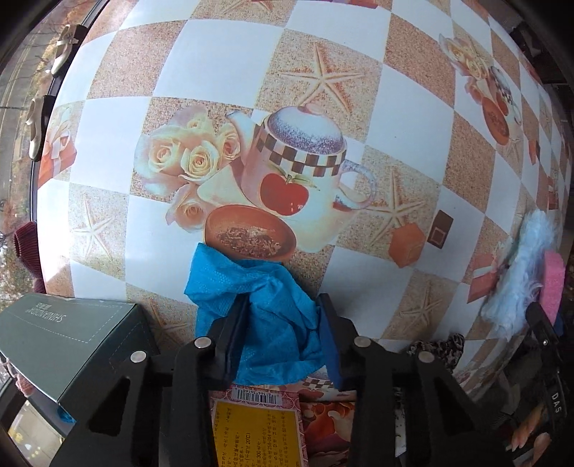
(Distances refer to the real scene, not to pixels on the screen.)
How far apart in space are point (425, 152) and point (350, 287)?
0.336 ft

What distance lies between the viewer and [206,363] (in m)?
0.070

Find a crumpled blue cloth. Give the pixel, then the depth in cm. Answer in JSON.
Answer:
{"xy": [258, 305], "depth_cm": 11.2}

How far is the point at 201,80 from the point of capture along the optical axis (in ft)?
0.302

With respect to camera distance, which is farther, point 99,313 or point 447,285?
point 447,285

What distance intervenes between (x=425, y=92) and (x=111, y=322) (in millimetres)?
255

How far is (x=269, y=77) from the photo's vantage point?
9.5 cm

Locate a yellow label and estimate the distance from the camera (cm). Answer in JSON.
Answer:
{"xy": [258, 431], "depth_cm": 11.8}

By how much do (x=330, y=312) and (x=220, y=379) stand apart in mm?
60

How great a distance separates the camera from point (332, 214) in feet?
0.394

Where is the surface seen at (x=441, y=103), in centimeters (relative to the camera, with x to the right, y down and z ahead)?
(11.2, -9.9, 9.9)

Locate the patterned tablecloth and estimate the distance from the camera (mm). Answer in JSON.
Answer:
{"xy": [222, 64], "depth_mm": 90}

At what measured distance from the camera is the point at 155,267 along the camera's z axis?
0.124m

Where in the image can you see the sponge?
(553,283)

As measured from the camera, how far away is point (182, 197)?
4.42 inches

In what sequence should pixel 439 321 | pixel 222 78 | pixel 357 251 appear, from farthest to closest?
1. pixel 439 321
2. pixel 357 251
3. pixel 222 78

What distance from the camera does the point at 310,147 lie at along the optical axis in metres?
0.109

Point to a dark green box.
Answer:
(72, 341)

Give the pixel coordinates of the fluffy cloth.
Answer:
[520, 272]

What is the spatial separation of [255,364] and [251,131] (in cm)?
12.5

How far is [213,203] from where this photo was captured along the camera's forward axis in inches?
4.52

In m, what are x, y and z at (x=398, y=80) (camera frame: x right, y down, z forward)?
(0.074, -0.104, 0.095)

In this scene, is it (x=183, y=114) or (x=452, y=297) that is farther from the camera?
(x=452, y=297)
